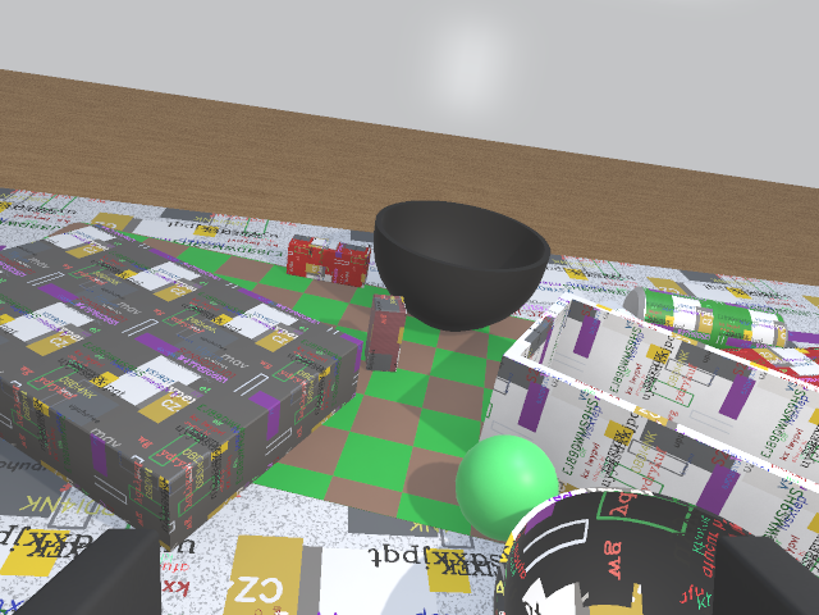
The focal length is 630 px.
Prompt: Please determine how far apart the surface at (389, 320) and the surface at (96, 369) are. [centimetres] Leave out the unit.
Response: 19.4

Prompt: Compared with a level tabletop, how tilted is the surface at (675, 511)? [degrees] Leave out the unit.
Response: 85

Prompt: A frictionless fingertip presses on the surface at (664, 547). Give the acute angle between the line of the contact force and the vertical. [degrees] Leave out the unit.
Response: 65

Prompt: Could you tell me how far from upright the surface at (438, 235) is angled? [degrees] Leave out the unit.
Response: 16

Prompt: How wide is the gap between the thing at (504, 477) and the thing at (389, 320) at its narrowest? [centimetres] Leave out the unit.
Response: 12.3

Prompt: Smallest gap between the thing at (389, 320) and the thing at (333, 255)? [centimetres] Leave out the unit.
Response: 11.0

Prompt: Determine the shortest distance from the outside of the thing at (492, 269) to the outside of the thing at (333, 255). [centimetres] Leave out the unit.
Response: 1.6

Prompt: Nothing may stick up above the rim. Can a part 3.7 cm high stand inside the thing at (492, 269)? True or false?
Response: True

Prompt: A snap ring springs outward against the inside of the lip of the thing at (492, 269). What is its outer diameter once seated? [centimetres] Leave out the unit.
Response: 14.1

